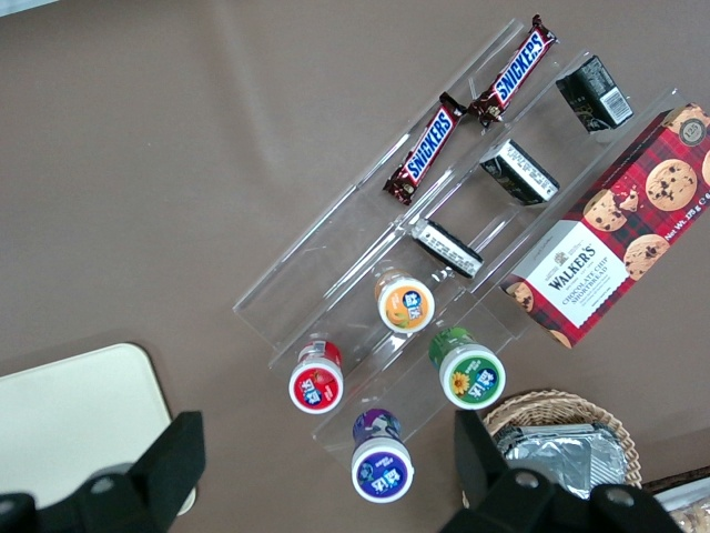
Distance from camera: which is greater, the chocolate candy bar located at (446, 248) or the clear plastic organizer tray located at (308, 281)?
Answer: The clear plastic organizer tray.
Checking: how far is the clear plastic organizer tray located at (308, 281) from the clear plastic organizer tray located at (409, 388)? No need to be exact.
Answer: 198 millimeters.
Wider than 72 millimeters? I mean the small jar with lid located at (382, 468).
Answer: No.
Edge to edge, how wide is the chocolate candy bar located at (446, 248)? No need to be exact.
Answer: 29 millimeters.
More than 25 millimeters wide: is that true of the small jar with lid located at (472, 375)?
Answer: Yes.
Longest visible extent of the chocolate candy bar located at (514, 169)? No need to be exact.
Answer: 74 millimeters.
